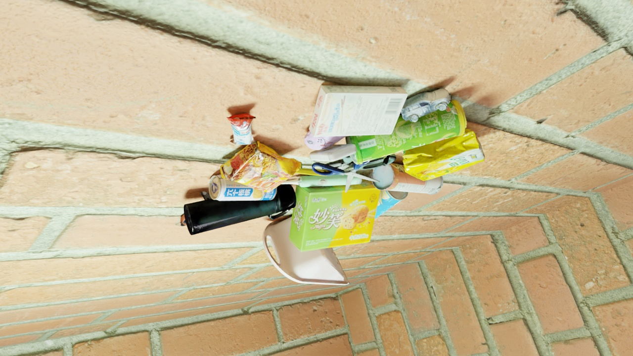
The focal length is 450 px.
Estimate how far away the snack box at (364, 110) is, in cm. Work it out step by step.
Edge pixels: (314, 109), (401, 111)
Physical span parallel to the image plane ≈ 14.4 cm
Span in the image = √((401 - 314)² + (111 - 109)²) = 87 px
Depth = focal length · physical span / span in the image = 450 · 14.4 / 87 = 74.5 cm
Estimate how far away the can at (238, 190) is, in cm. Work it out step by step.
Edge pixels: (209, 185), (274, 198)
Physical span parallel to the image plane ≈ 13.8 cm
Span in the image = √((274 - 209)² + (198 - 185)²) = 66 px
Depth = focal length · physical span / span in the image = 450 · 13.8 / 66 = 94.1 cm
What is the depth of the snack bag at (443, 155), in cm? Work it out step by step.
Edge pixels: (404, 170), (479, 143)
Physical span parallel to the image plane ≈ 17.7 cm
Span in the image = √((479 - 404)² + (170 - 143)²) = 80 px
Depth = focal length · physical span / span in the image = 450 · 17.7 / 80 = 99.6 cm
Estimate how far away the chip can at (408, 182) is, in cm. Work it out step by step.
Edge pixels: (370, 175), (443, 182)
Physical span parallel to the image plane ≈ 18.4 cm
Span in the image = √((443 - 370)² + (182 - 175)²) = 73 px
Depth = focal length · physical span / span in the image = 450 · 18.4 / 73 = 113.4 cm
